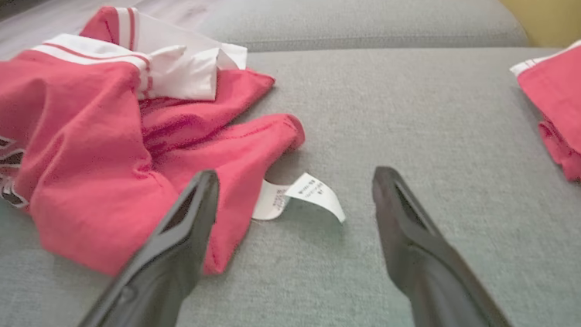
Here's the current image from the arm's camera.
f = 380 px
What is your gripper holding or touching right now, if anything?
My gripper isn't holding anything.
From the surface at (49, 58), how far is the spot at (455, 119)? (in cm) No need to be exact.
Approximately 28 cm.
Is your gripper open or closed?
My gripper is open.
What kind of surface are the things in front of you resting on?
A grey fabric surface, like a sofa
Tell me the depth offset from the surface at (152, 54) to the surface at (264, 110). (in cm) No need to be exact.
4 cm.
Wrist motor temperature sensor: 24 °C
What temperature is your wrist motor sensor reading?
My wrist motor temperature sensor reads 24 °C.
